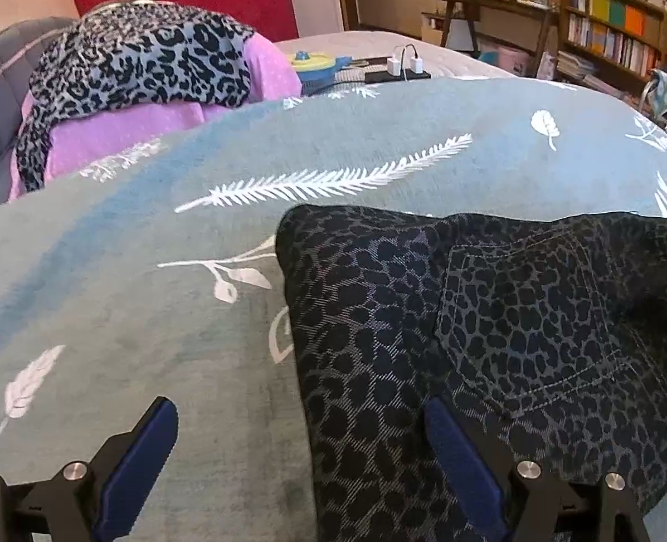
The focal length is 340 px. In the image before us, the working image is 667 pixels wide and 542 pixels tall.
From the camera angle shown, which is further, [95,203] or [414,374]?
[95,203]

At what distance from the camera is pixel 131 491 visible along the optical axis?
6.4 centimetres

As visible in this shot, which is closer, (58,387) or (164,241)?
(58,387)

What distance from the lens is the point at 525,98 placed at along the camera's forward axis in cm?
41.2

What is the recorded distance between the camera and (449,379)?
5.39 inches

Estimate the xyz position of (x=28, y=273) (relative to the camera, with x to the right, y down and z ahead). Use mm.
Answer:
(-297, -7, 240)

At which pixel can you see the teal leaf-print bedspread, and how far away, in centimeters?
(137,282), 24.2 centimeters

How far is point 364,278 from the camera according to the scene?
0.520 ft

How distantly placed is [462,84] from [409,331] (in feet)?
1.442

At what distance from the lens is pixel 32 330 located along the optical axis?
206 mm

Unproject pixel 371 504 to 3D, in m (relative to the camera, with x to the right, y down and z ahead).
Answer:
(0.015, 0.078, 0.096)

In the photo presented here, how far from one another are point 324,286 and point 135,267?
0.608 ft

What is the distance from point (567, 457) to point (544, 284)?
0.297 ft

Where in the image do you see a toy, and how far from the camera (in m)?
(312, 70), 0.941 m

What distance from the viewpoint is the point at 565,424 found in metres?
0.119

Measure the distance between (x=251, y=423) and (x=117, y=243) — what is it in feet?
0.706

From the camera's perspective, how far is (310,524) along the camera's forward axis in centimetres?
13.0

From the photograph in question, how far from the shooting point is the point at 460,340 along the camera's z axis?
150mm
